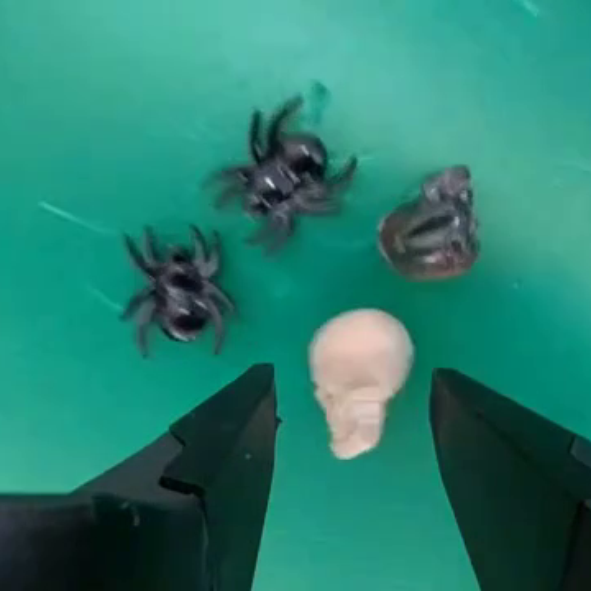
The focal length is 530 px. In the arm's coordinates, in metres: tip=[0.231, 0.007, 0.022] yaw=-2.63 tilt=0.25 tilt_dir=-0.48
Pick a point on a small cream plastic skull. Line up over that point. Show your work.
Small cream plastic skull: at (358, 378)
Going straight down, the gripper lands at: (359, 387)
Gap right in the picture ≈ -0.001 m
Gap up in the picture ≈ 0.003 m
Picture right, in the arm's axes = (cos(yaw), sin(yaw)) = (cos(-2.63), sin(-2.63)) = (-0.872, -0.490)
Picture up, in the arm's axes = (-sin(yaw), cos(yaw)) = (0.490, -0.872)
Move = gap right × picture right + gap up × picture up = -0.001 × (-0.872, -0.490) + 0.003 × (0.490, -0.872) = (0.002, -0.002) m
Target = tip + move = (0.231, 0.007) + (0.002, -0.002) = (0.233, 0.005) m
Distance to move = √(0.002² + (-0.002)²) = 0.003 m
Lined up before moving (within 0.02 m)? 0.003 < 0.02, so yes
